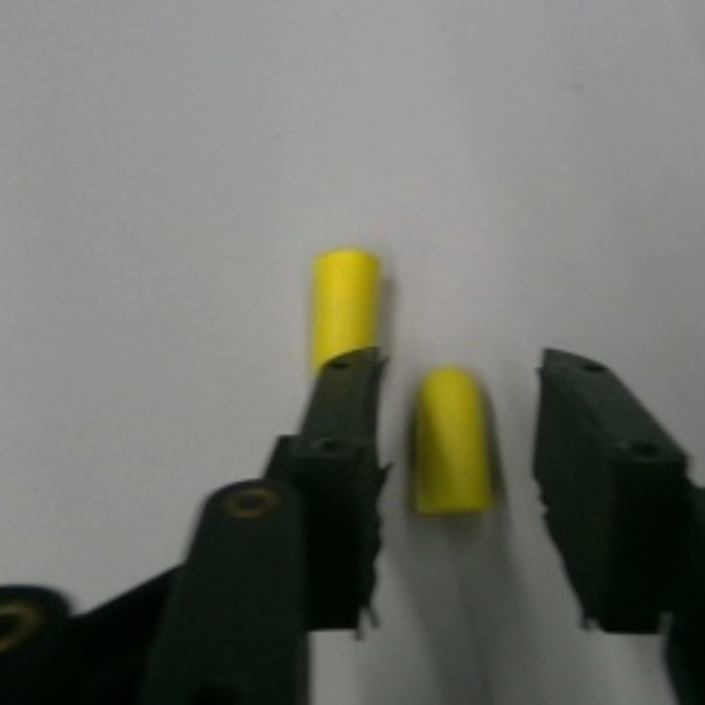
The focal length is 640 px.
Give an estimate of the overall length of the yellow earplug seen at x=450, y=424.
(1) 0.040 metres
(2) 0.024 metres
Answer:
(2)
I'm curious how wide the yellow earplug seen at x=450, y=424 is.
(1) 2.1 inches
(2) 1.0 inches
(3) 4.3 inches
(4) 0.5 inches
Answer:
(4)
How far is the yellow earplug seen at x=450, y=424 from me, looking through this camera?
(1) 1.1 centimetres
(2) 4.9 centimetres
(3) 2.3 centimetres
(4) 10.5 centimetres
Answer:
(4)
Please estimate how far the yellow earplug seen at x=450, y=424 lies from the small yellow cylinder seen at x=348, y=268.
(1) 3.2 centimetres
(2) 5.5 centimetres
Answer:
(1)
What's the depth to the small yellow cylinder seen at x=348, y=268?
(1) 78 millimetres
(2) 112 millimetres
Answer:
(2)
